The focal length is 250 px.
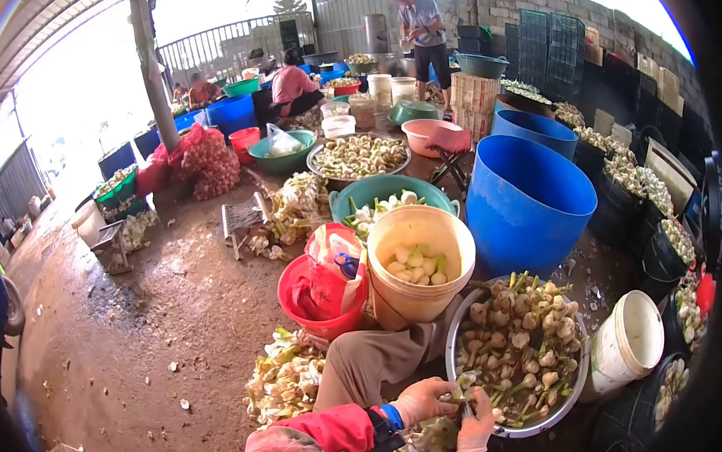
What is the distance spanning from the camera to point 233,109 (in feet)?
7.401

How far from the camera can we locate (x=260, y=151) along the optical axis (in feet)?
6.129

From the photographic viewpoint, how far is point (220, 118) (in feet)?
7.321

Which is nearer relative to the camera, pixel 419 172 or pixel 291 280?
pixel 291 280

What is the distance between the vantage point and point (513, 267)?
86.2 centimetres

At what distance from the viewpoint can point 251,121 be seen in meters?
2.520

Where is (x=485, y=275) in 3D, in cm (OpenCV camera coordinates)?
(54.6, 21.6, 99.0)

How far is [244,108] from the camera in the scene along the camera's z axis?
2.339 m

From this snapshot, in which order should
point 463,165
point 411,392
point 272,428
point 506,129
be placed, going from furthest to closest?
1. point 463,165
2. point 506,129
3. point 411,392
4. point 272,428

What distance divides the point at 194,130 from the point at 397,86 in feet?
7.192

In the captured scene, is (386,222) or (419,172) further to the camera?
(419,172)

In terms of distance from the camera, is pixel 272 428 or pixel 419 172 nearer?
pixel 272 428

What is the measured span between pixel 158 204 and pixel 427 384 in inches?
88.98

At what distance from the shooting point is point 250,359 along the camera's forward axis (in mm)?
769

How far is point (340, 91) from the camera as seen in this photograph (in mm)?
3024

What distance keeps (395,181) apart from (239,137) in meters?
1.516

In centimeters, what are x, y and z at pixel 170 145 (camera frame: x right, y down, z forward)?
(-145.0, -61.6, 144.5)

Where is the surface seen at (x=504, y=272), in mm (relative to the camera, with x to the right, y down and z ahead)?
(596, 193, 910)

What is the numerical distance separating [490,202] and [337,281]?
636 mm

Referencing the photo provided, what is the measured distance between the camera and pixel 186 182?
5.147ft

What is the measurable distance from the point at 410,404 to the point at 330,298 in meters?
0.356

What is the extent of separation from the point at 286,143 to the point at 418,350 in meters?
1.663

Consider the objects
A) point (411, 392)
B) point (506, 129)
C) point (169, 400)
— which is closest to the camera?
point (411, 392)
